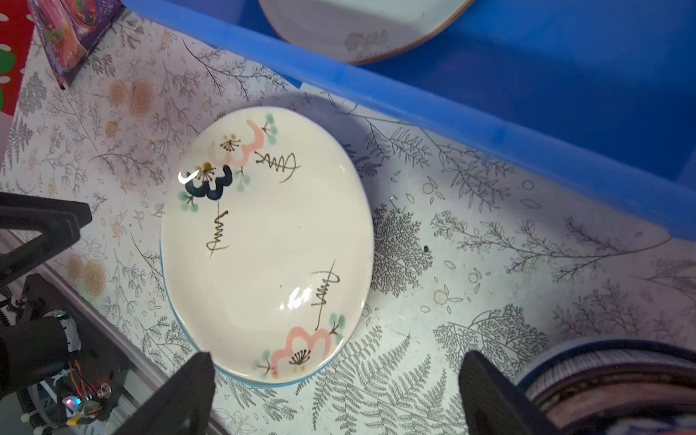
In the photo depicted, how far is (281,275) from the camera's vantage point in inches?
9.86

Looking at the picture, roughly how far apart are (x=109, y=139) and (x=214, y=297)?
0.756 ft

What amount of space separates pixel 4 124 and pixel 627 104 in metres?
0.753

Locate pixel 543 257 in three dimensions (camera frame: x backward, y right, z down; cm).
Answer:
(-20.2, 12.4, 2.3)

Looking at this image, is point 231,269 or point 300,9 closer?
point 300,9

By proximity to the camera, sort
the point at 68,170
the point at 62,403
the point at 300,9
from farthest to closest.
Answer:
the point at 68,170, the point at 62,403, the point at 300,9

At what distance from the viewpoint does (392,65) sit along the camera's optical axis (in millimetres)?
222

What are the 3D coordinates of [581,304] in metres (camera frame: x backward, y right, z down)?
(-0.197, 0.142, 0.049)

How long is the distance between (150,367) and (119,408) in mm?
68

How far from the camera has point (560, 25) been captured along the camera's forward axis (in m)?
0.188

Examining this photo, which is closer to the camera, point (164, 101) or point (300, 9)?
point (300, 9)

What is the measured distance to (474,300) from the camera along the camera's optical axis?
21.7cm

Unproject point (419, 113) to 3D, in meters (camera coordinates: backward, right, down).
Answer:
(-0.129, 0.030, -0.041)

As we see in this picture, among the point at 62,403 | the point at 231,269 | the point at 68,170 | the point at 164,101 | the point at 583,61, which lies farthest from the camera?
the point at 68,170

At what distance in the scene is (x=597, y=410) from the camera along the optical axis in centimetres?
11.1

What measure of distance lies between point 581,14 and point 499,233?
0.438 feet

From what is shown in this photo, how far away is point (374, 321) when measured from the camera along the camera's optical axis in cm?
24.1

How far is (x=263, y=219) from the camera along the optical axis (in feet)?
0.838

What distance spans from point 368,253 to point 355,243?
0.016 m

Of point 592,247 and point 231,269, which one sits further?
point 231,269

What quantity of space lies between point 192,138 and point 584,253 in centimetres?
33.2

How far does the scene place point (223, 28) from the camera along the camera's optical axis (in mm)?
161

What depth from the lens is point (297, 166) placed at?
0.787ft
